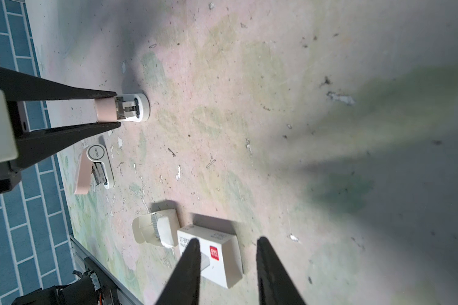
<question>Check: the smaller-looking stapler at pixel x=93, y=166 lies to the left of the end effector? Return JSON.</question>
<answer>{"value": true}</answer>
<question>Tell me the up/down offset of the box at pixel x=221, y=265 relative to the end effector's line of sight in the wrist image. Give it in cm. Return JSON. Use signs: + is up.</question>
<answer>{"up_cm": -5.3}</answer>
<question>How far in front of the tool tip does the smaller-looking stapler at pixel x=93, y=166 sit along the tool axis, ignoring sideways offset, in cm? Return JSON.</question>
<answer>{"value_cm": 19.4}</answer>
<question>Teleop check — nudging the hand 4 cm forward, would it still be short of the box at pixel x=221, y=265? Return JSON.</question>
<answer>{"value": false}</answer>
